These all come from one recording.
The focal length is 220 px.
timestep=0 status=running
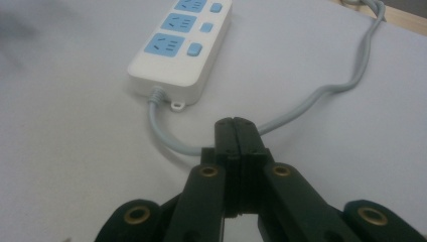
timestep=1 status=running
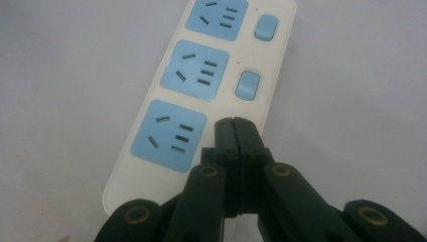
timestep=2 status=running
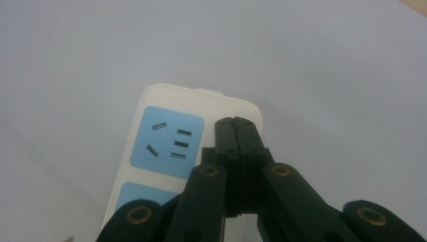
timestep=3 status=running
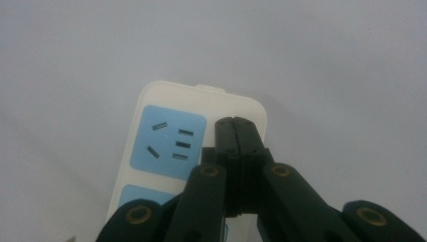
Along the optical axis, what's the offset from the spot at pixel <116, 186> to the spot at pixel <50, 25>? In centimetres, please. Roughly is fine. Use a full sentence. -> The distance from the camera to the spot at pixel <50, 25> exceeds that to the spot at pixel <116, 186> by 4 centimetres.
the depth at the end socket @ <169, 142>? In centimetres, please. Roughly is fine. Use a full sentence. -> Looking through the camera, the end socket @ <169, 142> is about 12 centimetres away.
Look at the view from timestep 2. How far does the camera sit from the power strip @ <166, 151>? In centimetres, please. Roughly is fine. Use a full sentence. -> Seen from the camera, the power strip @ <166, 151> lies at a depth of 12 centimetres.
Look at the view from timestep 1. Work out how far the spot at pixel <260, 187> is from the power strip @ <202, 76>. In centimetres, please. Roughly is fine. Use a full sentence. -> The segment joining the spot at pixel <260, 187> and the power strip @ <202, 76> has a length of 8 centimetres.
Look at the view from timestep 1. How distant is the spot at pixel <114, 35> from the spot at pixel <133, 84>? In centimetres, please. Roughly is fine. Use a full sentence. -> The vector from the spot at pixel <133, 84> to the spot at pixel <114, 35> has a length of 5 centimetres.
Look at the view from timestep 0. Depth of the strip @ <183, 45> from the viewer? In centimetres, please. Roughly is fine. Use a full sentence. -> Along the camera's viewing axis, the strip @ <183, 45> is 23 centimetres out.
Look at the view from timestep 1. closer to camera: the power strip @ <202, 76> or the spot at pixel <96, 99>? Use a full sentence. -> Of the power strip @ <202, 76> and the spot at pixel <96, 99>, the lower depth value goes to the power strip @ <202, 76>.
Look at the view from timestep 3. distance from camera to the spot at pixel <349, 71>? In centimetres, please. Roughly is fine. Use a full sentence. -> The distance between the lens and the spot at pixel <349, 71> is 15 centimetres.
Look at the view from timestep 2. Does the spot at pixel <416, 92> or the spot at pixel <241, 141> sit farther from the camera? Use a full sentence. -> Of the spot at pixel <416, 92> and the spot at pixel <241, 141>, the one sitting further away is the spot at pixel <416, 92>.
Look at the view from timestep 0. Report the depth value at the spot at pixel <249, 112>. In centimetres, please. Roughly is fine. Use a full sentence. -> From the lens, the spot at pixel <249, 112> is about 22 centimetres away.
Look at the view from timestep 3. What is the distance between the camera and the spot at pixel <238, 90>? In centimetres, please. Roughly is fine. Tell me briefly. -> The spot at pixel <238, 90> sits 15 centimetres from the camera.
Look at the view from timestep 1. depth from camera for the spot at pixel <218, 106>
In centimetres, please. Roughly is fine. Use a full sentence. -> In camera coordinates, the spot at pixel <218, 106> has a depth of 13 centimetres.
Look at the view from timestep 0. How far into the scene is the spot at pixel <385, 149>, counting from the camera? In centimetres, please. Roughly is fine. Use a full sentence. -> The spot at pixel <385, 149> is at a depth of 20 centimetres.
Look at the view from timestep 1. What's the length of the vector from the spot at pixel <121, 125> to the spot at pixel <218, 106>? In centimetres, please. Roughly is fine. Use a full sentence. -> The segment joining the spot at pixel <121, 125> and the spot at pixel <218, 106> has a length of 7 centimetres.
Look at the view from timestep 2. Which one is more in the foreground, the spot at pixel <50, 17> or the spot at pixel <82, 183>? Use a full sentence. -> Of the spot at pixel <50, 17> and the spot at pixel <82, 183>, the one in front from the camera's view is the spot at pixel <82, 183>.
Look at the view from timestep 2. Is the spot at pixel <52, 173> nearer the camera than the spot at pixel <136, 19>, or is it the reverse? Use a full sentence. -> Between the spot at pixel <52, 173> and the spot at pixel <136, 19>, the one that comes first in depth is the spot at pixel <52, 173>.
